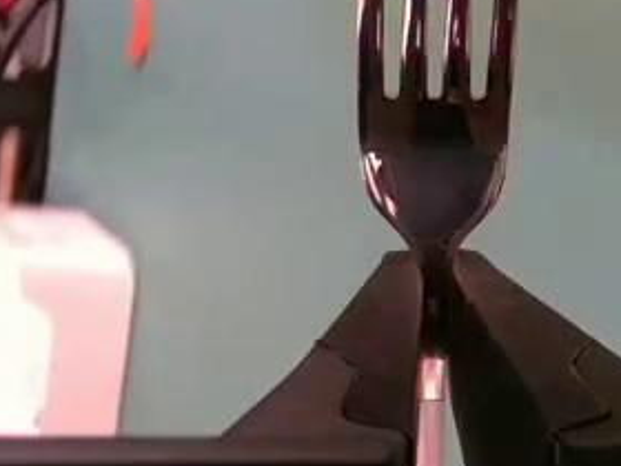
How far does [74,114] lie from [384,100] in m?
0.551

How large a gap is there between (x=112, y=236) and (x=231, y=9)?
8.31 inches

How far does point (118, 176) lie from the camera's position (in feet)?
1.765

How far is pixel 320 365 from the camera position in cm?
7.2

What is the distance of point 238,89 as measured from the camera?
0.406 metres

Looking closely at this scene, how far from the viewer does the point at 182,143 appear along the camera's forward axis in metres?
0.459

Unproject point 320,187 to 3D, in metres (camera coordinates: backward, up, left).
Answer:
(-0.350, 0.022, -0.005)

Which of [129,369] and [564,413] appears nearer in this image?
[564,413]

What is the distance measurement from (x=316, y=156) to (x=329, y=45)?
0.176 ft

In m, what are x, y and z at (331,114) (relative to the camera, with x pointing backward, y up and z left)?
(-0.341, 0.057, -0.010)

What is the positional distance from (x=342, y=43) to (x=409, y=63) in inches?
9.31

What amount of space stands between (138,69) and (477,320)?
464 mm

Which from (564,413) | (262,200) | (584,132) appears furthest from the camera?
(262,200)

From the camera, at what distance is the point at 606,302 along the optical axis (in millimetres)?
233

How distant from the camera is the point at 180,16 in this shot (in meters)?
0.456

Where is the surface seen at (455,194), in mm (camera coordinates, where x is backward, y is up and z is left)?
(-104, 6, -21)

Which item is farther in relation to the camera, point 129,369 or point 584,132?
point 129,369

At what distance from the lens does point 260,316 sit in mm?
396

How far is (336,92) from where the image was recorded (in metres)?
0.337

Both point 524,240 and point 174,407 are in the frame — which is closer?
point 524,240

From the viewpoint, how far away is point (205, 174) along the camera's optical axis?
43.9 centimetres

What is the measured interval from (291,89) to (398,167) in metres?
0.269

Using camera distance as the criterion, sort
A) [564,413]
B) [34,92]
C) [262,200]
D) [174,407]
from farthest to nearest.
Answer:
[34,92]
[174,407]
[262,200]
[564,413]
